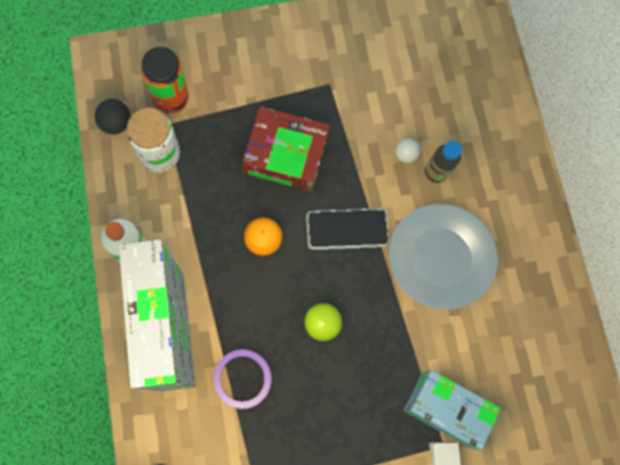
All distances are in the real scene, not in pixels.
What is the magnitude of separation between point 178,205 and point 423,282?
461mm

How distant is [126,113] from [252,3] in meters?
1.046

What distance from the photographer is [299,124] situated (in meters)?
1.265

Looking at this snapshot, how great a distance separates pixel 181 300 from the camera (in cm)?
114.0

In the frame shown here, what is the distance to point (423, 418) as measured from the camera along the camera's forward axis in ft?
3.773

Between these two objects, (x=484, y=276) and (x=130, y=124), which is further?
(x=484, y=276)

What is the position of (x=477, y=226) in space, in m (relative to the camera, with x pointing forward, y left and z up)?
(1.281, -0.295, 0.012)

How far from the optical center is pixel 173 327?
3.242ft

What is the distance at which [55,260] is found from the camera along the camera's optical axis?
1.938 m

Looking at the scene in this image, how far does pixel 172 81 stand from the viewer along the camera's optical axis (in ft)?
3.920

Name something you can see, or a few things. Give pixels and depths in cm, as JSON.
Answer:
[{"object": "phone", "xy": [347, 228], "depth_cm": 127.3}, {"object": "bottle", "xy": [443, 162], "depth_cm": 122.4}, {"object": "box", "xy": [285, 149], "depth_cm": 125.2}]

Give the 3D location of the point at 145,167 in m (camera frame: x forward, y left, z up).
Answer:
(1.277, 0.305, 0.121)

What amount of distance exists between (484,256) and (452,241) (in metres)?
0.061

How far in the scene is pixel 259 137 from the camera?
125.5 centimetres

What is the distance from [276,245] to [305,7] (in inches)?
19.62

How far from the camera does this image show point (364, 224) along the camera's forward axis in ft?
4.188
